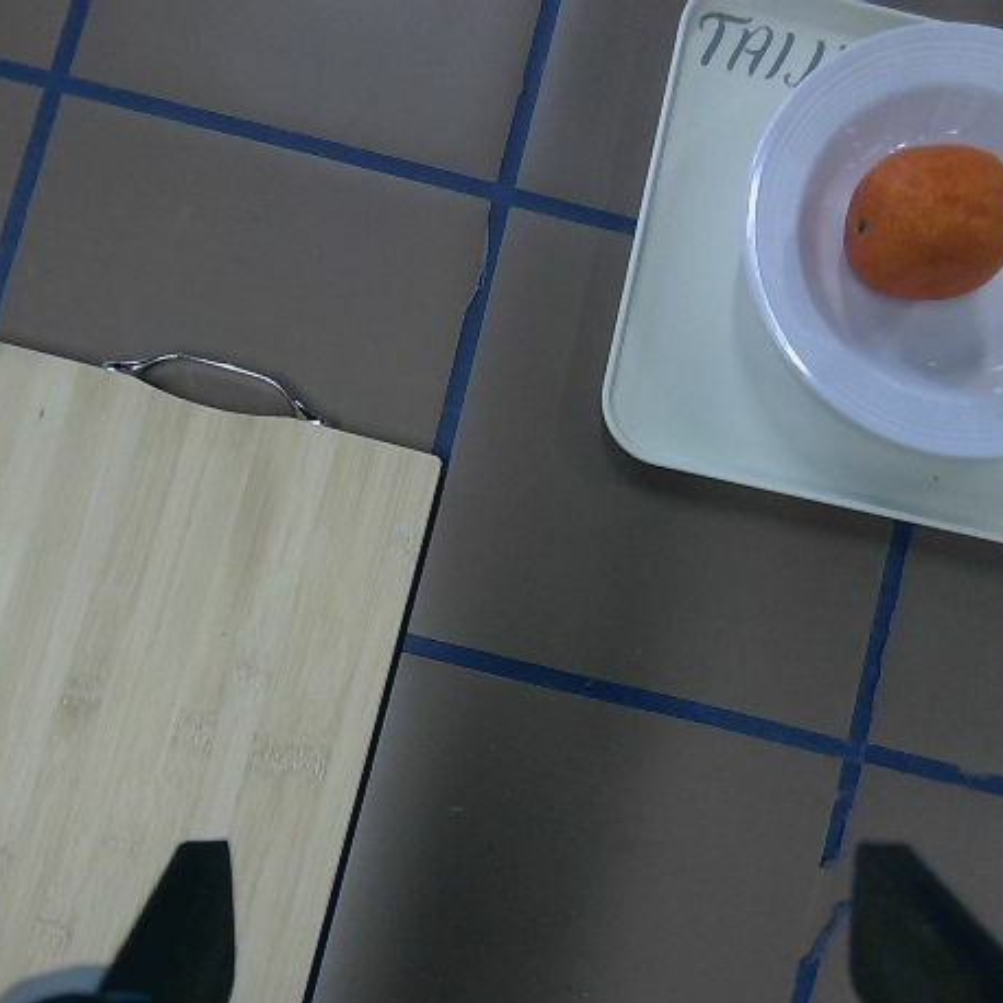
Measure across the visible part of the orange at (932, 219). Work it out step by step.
Physical size ≈ 7.3 cm
Edge pixels: (932, 145), (932, 298)
Size in the image = 298 - 145 = 153 px
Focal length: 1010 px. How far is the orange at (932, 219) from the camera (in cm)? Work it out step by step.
Distance from the camera = focal length × physical size / size in the image = 1010 × 7.3 / 153 = 48.2 cm
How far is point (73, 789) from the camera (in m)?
0.49
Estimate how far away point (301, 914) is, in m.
0.49
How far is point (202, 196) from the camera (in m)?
0.53
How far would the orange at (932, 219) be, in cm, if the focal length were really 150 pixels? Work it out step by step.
Distance from the camera = focal length × physical size / size in the image = 150 × 7.3 / 153 = 7.2 cm
